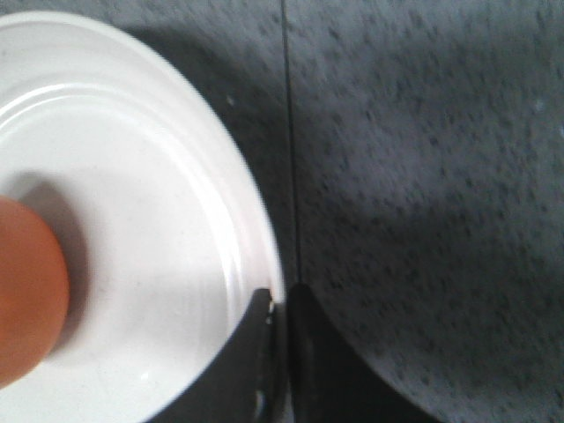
* **pixel x=451, y=392 depth:** 15.9 cm
* **range pixel x=304, y=168 to pixel x=66, y=339:** 11.4 cm
* **Euclidean pixel x=542, y=257–pixel x=515, y=161:** 3.5 cm
* **pixel x=66, y=339 depth from viewpoint:** 17.0 cm
